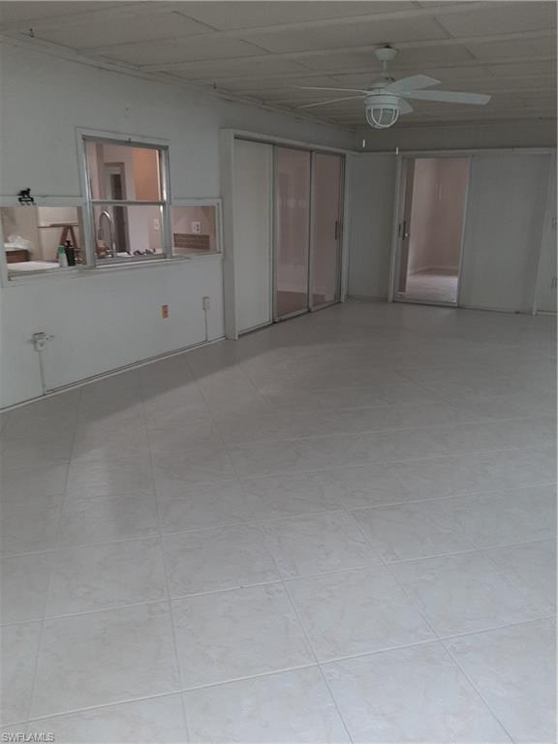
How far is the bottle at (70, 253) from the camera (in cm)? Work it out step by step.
Edges: (67, 239), (71, 266)
Actual size ≈ 20.8 cm
Apparent size = sqrt((71 - 67)^2 + (266 - 239)^2) = 27 px
Focal length ≈ 560 px
Distance = focal length * actual size / apparent size = 560 * 20.8 / 27 = 431.4 cm
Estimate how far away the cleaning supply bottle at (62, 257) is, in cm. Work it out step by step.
Edges: (60, 245), (63, 267)
Actual size ≈ 17.1 cm
Apparent size = sqrt((63 - 60)^2 + (267 - 245)^2) = 22 px
Distance = focal length * actual size / apparent size = 560 * 17.1 / 22 = 435.3 cm
